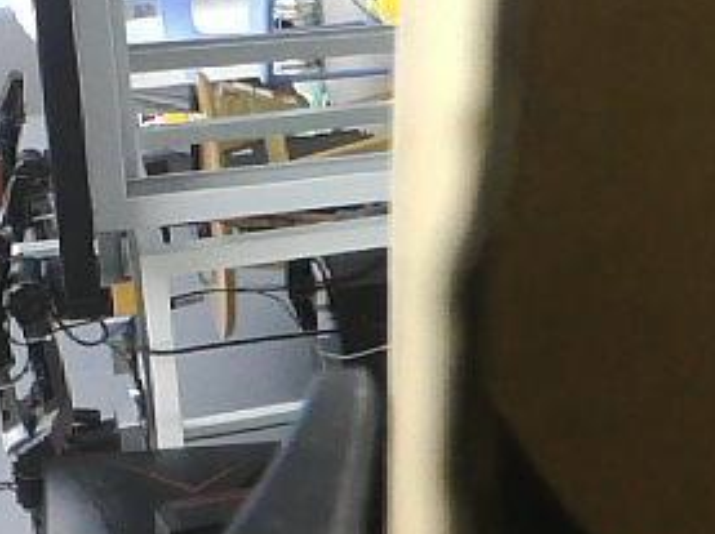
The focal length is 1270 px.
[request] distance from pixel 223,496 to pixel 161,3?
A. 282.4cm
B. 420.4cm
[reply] A.
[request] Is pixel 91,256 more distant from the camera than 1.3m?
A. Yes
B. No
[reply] A.
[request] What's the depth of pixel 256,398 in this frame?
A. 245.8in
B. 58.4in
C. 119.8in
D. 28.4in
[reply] C.
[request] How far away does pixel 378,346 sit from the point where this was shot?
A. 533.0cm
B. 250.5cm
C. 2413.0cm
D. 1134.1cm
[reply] B.
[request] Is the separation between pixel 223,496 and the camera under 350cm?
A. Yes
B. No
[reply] A.
